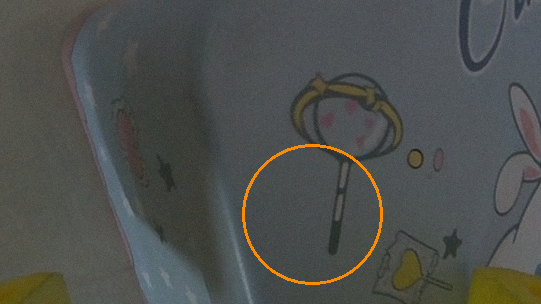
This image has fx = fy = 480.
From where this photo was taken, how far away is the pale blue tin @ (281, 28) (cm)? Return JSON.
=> {"result_cm": 6.1}
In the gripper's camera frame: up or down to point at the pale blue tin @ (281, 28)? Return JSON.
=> {"result": "up"}
